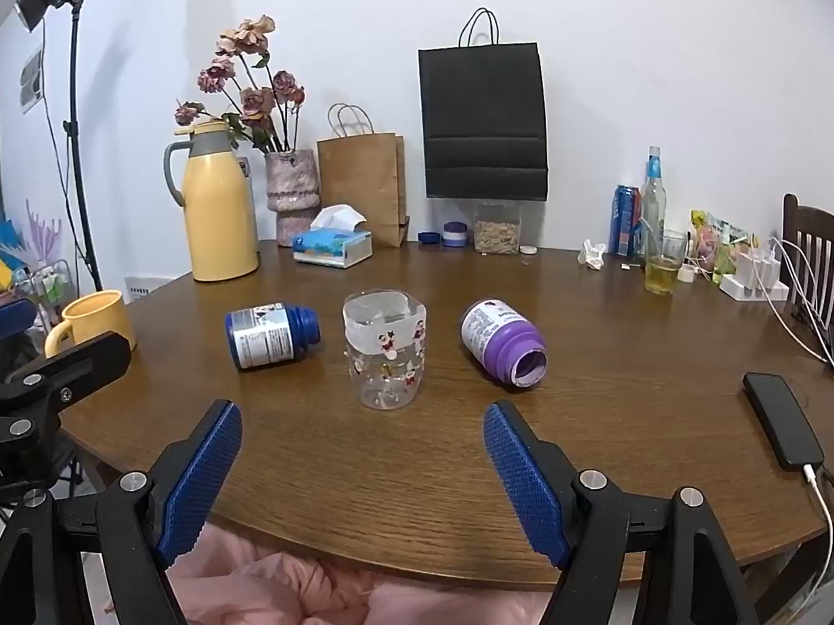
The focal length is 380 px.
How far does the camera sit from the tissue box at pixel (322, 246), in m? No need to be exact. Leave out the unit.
0.73
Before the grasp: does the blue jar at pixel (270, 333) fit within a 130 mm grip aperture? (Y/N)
Y
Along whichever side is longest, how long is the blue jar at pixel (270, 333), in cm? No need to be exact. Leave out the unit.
10
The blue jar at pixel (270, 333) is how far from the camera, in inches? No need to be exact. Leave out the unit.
15
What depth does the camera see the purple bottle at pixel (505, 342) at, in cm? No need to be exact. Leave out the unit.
33
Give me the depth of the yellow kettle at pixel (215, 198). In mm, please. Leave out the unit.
653
